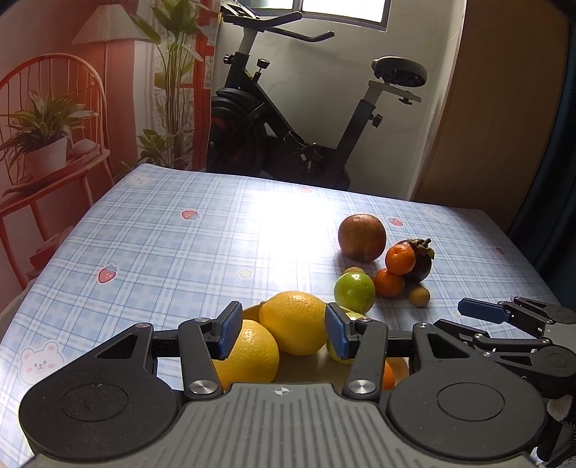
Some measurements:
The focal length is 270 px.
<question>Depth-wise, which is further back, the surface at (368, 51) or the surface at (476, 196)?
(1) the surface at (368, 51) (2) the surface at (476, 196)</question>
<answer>1</answer>
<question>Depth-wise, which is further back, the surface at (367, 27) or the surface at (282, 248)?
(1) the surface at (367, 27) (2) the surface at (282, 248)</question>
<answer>1</answer>
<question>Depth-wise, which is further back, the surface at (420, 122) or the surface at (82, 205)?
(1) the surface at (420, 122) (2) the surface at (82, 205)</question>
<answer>1</answer>
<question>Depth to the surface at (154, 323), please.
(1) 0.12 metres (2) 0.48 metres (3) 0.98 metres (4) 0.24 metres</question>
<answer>4</answer>
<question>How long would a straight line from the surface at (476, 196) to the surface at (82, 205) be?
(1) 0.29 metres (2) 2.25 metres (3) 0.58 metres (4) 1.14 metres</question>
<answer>4</answer>
